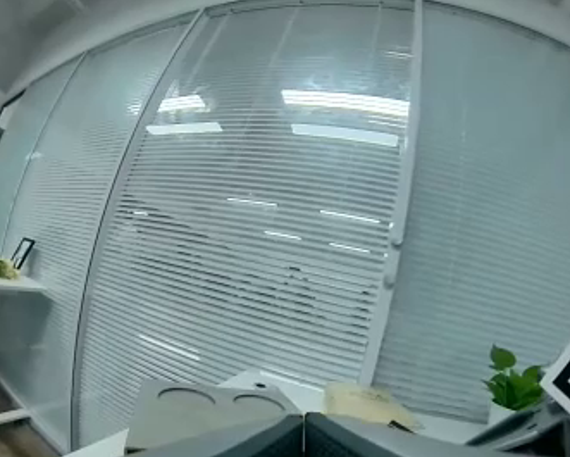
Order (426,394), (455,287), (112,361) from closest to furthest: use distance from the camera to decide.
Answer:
(426,394) < (455,287) < (112,361)

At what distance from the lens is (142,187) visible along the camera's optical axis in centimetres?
98.5

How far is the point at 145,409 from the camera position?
9.23 inches

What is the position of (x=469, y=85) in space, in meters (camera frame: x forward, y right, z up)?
(0.794, 0.636, 0.550)

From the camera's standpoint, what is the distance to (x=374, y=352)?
58.7 centimetres

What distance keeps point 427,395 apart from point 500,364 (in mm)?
226

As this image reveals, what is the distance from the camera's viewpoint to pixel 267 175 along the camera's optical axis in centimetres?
84.4

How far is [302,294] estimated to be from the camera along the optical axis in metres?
0.695

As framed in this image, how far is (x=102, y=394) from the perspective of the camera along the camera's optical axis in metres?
0.760

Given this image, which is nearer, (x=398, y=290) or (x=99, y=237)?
(x=398, y=290)

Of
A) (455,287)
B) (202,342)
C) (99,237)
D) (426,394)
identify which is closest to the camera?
(426,394)

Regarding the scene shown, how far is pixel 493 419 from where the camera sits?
34.1 cm

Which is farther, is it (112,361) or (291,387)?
(112,361)

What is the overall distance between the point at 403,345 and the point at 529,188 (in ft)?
2.073

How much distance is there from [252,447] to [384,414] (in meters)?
0.449

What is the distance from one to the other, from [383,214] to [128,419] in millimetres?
1111

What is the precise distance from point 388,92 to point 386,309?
2.382 feet

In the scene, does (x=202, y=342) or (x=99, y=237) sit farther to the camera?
(x=99, y=237)

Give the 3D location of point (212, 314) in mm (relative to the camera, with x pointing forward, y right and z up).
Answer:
(741, -222, -253)

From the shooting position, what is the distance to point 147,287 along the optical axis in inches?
32.89

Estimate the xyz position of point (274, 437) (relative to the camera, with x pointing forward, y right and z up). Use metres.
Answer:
(0.074, -0.005, -0.074)

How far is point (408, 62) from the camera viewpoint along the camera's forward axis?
877mm

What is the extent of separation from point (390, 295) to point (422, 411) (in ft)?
1.075
